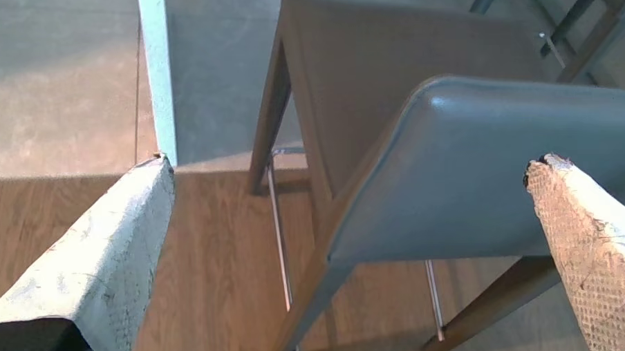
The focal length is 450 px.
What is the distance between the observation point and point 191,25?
1418 mm

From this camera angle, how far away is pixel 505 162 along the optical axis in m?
0.320

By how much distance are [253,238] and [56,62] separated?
73.3 cm

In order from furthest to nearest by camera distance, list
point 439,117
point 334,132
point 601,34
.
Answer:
point 601,34, point 334,132, point 439,117

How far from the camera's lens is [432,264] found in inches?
43.53

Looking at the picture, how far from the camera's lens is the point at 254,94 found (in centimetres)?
131.2

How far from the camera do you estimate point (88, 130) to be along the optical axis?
111.7 cm

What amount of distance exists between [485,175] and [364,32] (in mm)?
383

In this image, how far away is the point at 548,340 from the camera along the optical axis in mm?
1054

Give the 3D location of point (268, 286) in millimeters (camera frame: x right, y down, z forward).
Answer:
(-98, 249, 997)

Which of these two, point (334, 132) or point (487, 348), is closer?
point (334, 132)

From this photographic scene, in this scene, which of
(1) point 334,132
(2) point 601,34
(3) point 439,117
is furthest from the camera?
(2) point 601,34

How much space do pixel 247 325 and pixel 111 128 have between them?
60.2cm

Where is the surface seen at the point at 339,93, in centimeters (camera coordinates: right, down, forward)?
(3.3, -10.2, 57.0)

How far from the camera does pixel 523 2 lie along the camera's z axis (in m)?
1.916

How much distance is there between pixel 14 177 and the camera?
1005mm

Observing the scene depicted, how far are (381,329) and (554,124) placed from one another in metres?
0.803

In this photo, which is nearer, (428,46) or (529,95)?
(529,95)

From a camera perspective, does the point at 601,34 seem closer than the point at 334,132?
No

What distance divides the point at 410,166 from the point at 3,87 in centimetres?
120.3

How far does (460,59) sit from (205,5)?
1.067 metres

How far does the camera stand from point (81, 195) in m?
1.018

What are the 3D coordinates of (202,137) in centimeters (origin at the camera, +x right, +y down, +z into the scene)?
(-28.8, -10.0, 118.7)
